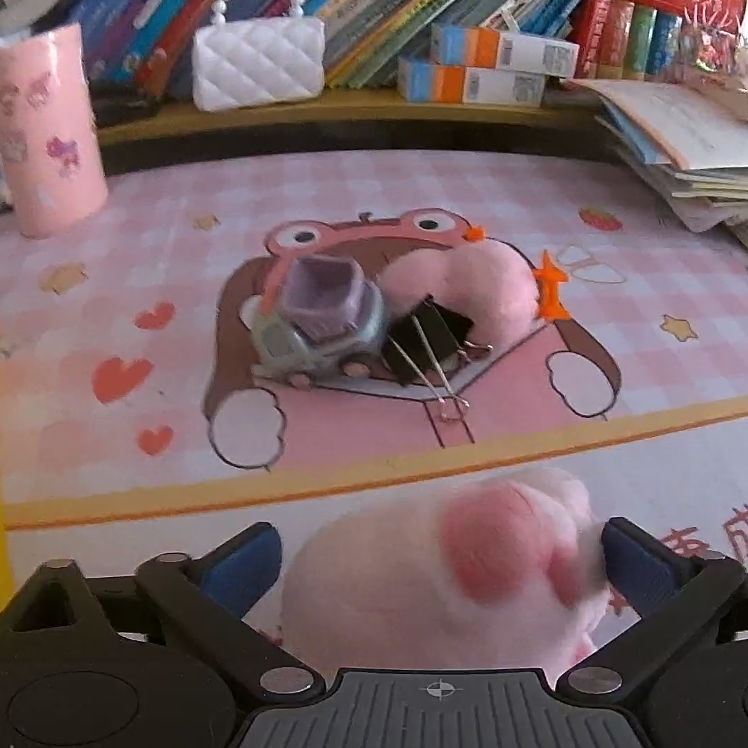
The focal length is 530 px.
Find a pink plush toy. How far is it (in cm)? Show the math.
Position in the image: (482, 281)
Edge pixels: (395, 261), (537, 309)
Size in pixels = sqrt((537 - 395)^2 + (309 - 261)^2) = 150 px
Physical size: about 7.0 cm
Depth = focal length * physical size / size in pixels = 530 * 7.0 / 150 = 24.7 cm
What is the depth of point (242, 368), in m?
0.241
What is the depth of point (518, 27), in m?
0.459
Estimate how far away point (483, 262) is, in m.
0.231
